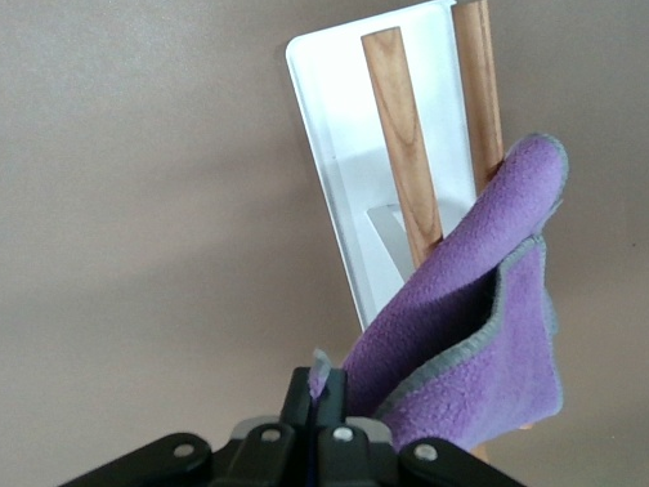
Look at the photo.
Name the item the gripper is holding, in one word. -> Cloth
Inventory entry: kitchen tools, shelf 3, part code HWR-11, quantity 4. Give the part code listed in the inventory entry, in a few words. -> HWR-11
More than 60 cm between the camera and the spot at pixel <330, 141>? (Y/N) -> N.
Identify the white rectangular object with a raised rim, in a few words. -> A white plastic tray
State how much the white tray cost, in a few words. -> Can't tell from the photo
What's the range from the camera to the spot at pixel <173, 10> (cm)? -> 27.8
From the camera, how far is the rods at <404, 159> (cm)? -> 19.1
